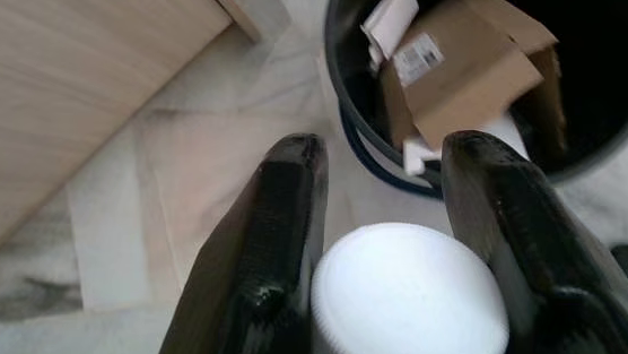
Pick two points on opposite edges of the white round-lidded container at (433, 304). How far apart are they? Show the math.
Physical size ≈ 2.7 cm
Edge pixels: (312, 304), (504, 304)
Size in the image = 504 - 312 = 192 px
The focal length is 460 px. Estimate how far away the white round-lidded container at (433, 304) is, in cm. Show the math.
Distance from the camera = focal length * physical size / size in the image = 460 * 2.7 / 192 = 6.5 cm
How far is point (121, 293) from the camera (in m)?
0.683
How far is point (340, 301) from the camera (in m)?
0.062
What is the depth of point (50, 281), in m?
0.699
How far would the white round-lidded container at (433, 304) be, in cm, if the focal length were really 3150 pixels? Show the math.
Distance from the camera = focal length * physical size / size in the image = 3150 * 2.7 / 192 = 44.3 cm
